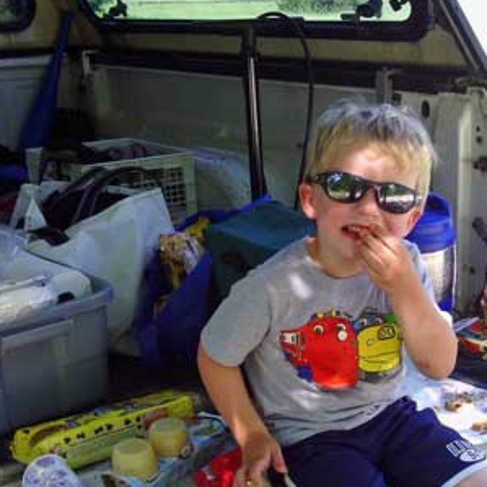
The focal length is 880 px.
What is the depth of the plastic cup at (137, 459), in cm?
201.0
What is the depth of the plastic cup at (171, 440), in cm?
212.9
